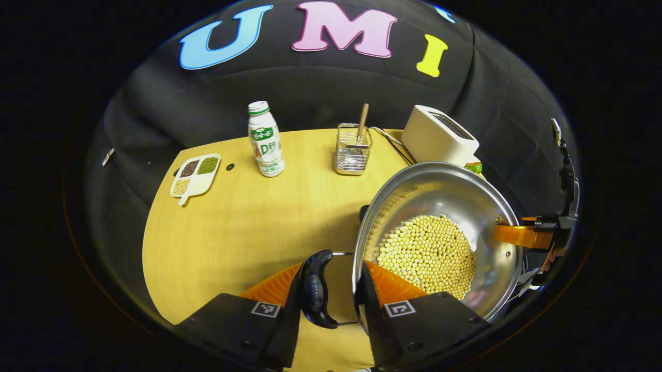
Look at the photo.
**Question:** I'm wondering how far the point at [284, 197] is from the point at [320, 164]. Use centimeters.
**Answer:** 13.9 cm.

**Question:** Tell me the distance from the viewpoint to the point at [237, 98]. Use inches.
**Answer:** 16.4 in.

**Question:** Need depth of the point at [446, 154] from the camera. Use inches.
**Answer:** 12.5 in.

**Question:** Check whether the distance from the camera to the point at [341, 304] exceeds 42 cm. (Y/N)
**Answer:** N.

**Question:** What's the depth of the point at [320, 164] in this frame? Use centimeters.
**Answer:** 42.1 cm.

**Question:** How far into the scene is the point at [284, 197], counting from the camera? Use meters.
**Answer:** 0.347 m.

